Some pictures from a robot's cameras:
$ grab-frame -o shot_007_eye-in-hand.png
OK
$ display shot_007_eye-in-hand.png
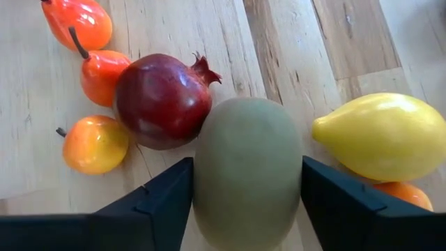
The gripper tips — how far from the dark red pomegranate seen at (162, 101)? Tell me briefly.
About 5 cm.
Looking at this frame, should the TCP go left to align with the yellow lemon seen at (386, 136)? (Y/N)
N
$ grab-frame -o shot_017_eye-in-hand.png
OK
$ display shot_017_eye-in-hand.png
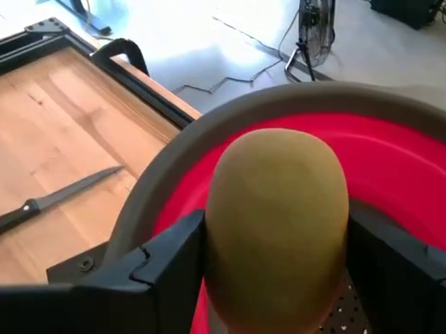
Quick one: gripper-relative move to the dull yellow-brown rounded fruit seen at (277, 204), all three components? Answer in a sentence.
Move the gripper 0 cm left, 2 cm up and 2 cm back.
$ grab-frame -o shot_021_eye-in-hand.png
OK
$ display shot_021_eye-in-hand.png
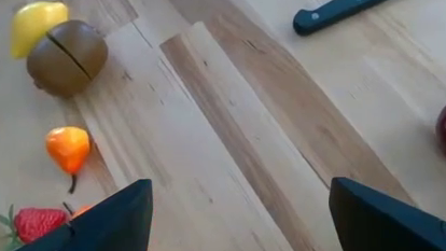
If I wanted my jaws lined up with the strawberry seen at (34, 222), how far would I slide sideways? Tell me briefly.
Best guess: 14 cm left.
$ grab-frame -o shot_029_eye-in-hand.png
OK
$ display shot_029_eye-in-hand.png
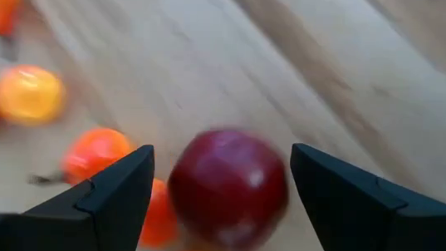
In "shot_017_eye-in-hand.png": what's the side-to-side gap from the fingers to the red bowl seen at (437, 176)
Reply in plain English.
10 cm right to line up with the red bowl seen at (437, 176).
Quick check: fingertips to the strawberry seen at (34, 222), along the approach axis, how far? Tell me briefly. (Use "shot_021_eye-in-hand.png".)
Around 11 cm to go.
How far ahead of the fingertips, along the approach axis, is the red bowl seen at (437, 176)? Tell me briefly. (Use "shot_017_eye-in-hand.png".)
6 cm.
